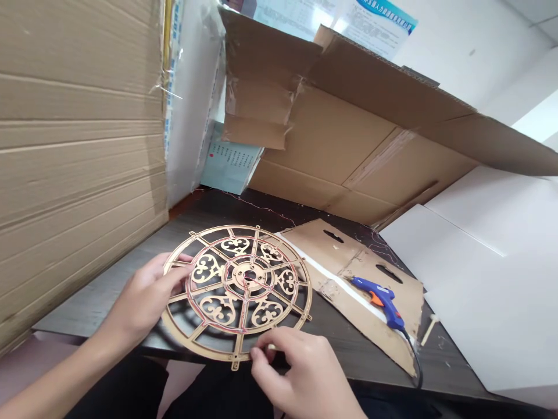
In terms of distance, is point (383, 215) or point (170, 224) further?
point (383, 215)

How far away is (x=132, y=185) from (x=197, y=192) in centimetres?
32.9

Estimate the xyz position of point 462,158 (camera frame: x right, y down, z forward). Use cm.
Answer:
(56.2, -20.8, 55.3)

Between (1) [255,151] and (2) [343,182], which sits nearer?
(1) [255,151]

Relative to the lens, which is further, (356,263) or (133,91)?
(356,263)

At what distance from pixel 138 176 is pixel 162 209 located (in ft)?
0.413

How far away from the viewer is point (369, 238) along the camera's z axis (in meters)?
0.715

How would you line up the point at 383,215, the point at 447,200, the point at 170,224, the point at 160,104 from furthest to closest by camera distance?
the point at 383,215
the point at 447,200
the point at 170,224
the point at 160,104

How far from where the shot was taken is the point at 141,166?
0.917 feet

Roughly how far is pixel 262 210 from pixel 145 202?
0.337 metres

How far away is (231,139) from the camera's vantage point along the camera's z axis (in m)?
0.512

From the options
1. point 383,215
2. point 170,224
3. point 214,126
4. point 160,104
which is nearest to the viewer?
point 160,104

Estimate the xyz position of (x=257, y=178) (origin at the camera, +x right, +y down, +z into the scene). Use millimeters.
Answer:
(-80, -152, 700)

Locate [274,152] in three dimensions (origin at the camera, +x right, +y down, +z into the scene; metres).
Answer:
(-0.015, -0.248, 0.611)

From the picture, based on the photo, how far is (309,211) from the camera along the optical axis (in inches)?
29.82

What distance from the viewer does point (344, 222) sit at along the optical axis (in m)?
0.788

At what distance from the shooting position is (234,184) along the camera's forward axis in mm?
627

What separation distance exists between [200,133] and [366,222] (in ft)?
2.480

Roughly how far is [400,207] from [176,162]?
783mm

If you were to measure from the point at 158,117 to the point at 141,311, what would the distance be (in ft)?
1.063

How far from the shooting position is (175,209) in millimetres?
478

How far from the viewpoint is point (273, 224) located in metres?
0.553

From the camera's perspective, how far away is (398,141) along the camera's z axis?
543mm
